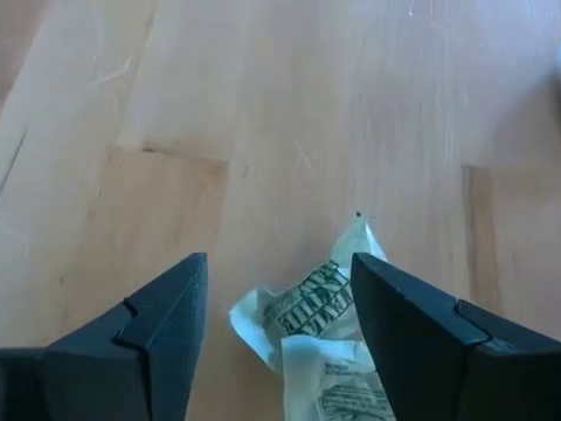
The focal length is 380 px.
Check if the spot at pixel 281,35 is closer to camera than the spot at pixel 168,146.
Nope.

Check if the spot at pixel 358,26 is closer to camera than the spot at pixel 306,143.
Nope.

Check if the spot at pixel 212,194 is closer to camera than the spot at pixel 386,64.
Yep.

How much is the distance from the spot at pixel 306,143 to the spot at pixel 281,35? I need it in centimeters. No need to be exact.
Around 5 centimeters, point to point.

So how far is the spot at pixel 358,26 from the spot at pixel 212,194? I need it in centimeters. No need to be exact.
It's about 10 centimeters.

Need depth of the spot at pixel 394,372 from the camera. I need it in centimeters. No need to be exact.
9 centimeters or so.

